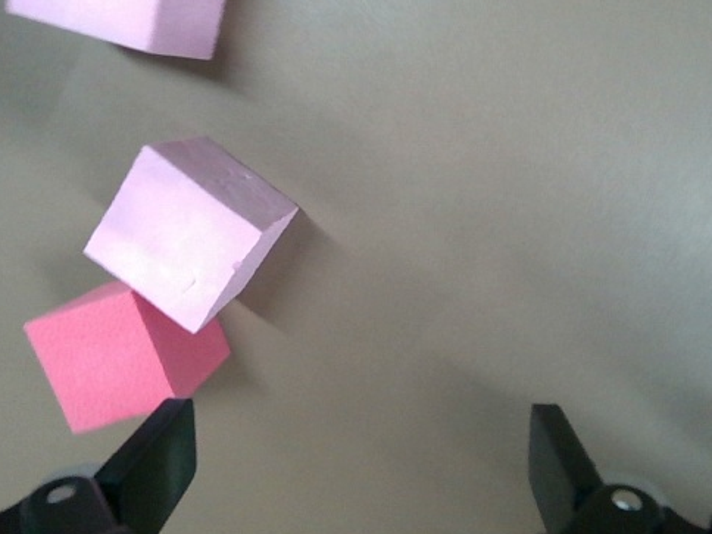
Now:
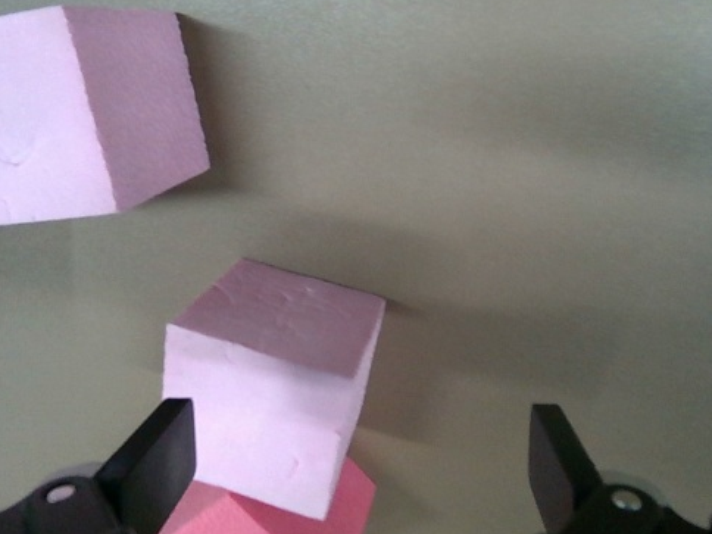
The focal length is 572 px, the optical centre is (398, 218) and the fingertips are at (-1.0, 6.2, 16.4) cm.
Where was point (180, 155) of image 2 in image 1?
[197, 38]
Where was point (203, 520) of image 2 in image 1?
[100, 305]
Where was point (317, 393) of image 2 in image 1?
[232, 233]
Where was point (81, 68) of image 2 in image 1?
out of view
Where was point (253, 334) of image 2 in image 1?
[202, 179]
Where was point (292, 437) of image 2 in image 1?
[199, 261]
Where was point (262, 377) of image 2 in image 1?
[197, 209]
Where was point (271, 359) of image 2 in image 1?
[210, 198]
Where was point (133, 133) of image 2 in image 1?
[177, 5]
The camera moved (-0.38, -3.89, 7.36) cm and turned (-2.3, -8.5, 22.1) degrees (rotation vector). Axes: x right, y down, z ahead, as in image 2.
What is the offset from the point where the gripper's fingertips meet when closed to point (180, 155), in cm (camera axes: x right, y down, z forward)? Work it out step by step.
In image 1: (197, 38)
Lens distortion: small
Corrected for the turn = (197, 38) rotated by (2.3, 8.5, -22.1) degrees = (230, 92)
Disparity in y = 92 - 155 = -63 px
Pixels from centre = 92 - 218 = -126 px
Depth = (focal length * move down - pixels from centre * move ahead) / disparity = (572 * (-3.89) - (-126) * 7.36) / (-63) = (-2225.08 - (-927.36)) / (-63) = -1297.72 / (-63) = 20.6 cm
Right of the camera = (x - centre x) * depth / focal length = (180 - 398) * 20.6 / 572 = -7.9 cm
Down from the camera = (y - centre y) * depth / focal length = (155 - 218) * 20.6 / 572 = -2.3 cm
Offset = (right, down, depth) - fingertips = (-7.9, -2.3, 20.6) - (-1.0, 6.2, 16.4) = (-6.9, -8.5, 4.2) cm
Is that point where the fingertips would close? no
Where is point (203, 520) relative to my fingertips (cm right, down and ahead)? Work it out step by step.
In image 1: (100, 305)
Lens distortion: small
Corrected for the turn = (100, 305) rotated by (2.3, 8.5, -22.1) degrees = (246, 361)
Disparity in y = 361 - 520 = -159 px
Pixels from centre = 361 - 218 = 143 px
Depth = (focal length * move down - pixels from centre * move ahead) / disparity = (572 * (-3.89) - 143 * 7.36) / (-159) = (-2225.08 - 1052.48) / (-159) = -3277.56 / (-159) = 20.6 cm
Right of the camera = (x - centre x) * depth / focal length = (203 - 398) * 20.6 / 572 = -7.0 cm
Down from the camera = (y - centre y) * depth / focal length = (520 - 218) * 20.6 / 572 = 10.9 cm
Offset = (right, down, depth) - fingertips = (-7.0, 10.9, 20.6) - (-1.0, 6.2, 16.4) = (-6.0, 4.7, 4.2) cm
Is that point where the fingertips would close? no
